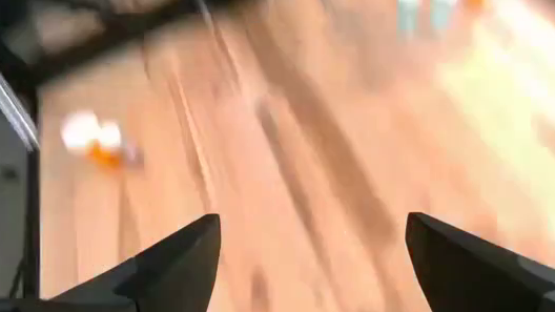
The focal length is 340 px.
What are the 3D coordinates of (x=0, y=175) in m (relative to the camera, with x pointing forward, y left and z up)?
(1.653, 1.342, -0.097)

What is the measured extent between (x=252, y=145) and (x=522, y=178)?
11.29 inches

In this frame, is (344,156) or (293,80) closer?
(344,156)

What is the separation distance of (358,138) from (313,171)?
65mm

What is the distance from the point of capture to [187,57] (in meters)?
0.517

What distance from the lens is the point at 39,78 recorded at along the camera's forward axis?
0.554 metres

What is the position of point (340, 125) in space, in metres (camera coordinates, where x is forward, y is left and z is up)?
(0.400, -0.074, 0.036)

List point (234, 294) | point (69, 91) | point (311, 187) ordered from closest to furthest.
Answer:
point (234, 294), point (311, 187), point (69, 91)

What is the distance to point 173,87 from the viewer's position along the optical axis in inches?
19.46

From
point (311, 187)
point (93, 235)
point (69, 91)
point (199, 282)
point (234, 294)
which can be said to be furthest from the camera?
point (69, 91)

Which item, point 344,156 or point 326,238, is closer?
point 326,238

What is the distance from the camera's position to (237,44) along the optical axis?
50.4 centimetres

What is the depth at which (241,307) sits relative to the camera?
0.331m

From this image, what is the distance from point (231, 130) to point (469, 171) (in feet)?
0.899

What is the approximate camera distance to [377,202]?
0.347m

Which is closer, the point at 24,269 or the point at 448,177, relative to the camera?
the point at 448,177

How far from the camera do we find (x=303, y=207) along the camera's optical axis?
0.364 metres

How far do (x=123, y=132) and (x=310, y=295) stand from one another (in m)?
0.336

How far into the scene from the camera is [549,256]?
287 mm

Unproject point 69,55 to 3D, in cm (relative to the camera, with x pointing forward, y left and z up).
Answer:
(56.5, 34.1, 16.5)

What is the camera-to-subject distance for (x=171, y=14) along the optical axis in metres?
0.548

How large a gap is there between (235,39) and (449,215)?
0.375m

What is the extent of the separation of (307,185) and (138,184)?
0.708 feet
